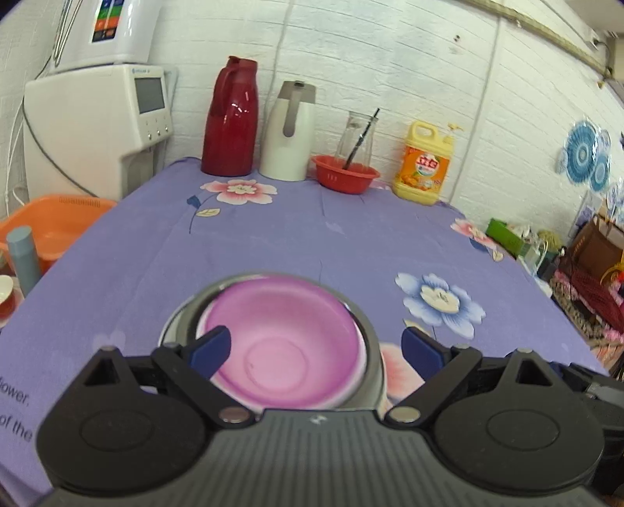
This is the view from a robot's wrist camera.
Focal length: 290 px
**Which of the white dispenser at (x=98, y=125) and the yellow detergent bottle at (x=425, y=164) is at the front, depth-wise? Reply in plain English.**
Of the white dispenser at (x=98, y=125) and the yellow detergent bottle at (x=425, y=164), nearest the camera position is the white dispenser.

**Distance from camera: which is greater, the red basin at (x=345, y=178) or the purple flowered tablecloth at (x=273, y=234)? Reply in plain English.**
When the red basin at (x=345, y=178) and the purple flowered tablecloth at (x=273, y=234) are compared by camera distance, the farther is the red basin.

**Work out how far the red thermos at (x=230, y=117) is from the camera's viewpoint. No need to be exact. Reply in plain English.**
In camera coordinates, the red thermos at (x=230, y=117) has a depth of 62 centimeters.

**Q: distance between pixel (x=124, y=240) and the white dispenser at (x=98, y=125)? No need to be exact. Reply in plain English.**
A string stretched from pixel (x=124, y=240) to the white dispenser at (x=98, y=125) would measure 42 centimeters.

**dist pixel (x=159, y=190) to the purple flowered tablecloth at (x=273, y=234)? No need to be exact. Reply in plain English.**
The estimated distance from the purple flowered tablecloth at (x=273, y=234) to pixel (x=159, y=190) is 28 centimeters.

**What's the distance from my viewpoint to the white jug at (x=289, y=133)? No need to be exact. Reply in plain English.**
The white jug at (x=289, y=133) appears at a camera distance of 63 centimeters.

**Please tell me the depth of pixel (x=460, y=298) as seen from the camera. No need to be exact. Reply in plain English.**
The range from the camera to pixel (x=460, y=298) is 41 centimeters.

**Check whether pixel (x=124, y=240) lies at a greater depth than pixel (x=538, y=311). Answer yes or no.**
no

